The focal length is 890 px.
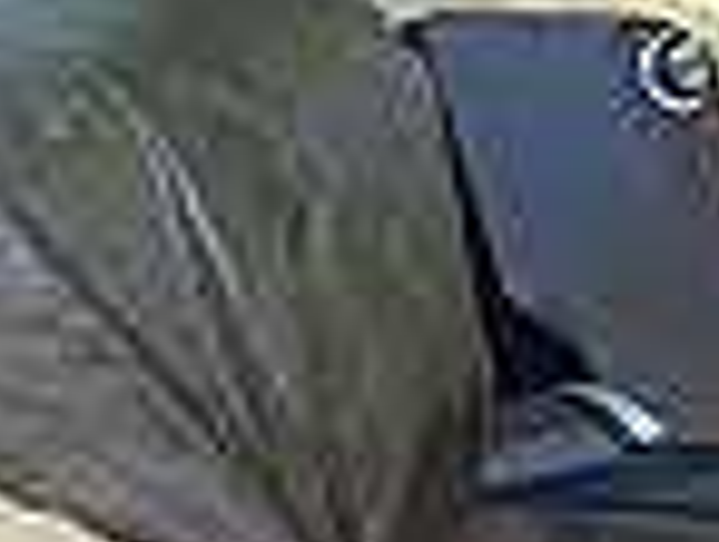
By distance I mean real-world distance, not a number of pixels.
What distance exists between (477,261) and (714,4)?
29.04 inches

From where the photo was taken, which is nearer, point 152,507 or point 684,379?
point 152,507

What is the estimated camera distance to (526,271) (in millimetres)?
564

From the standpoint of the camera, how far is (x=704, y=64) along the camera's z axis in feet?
2.159

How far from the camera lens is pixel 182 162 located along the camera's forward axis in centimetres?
18.3

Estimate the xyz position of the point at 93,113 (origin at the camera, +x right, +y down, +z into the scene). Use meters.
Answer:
(-0.055, -0.033, 0.181)

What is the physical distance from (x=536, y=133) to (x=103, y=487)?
50.8cm

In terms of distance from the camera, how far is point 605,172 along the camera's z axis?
612 millimetres

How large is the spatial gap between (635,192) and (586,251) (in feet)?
0.199

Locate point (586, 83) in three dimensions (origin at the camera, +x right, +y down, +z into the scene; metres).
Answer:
(0.143, -0.122, 0.625)

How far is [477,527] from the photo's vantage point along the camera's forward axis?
0.315 m

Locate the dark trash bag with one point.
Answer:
(64, 241)

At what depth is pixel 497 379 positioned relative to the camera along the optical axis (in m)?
0.555

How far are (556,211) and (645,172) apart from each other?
7.8cm

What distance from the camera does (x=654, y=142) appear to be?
63.6cm

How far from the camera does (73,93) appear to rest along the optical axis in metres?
0.175
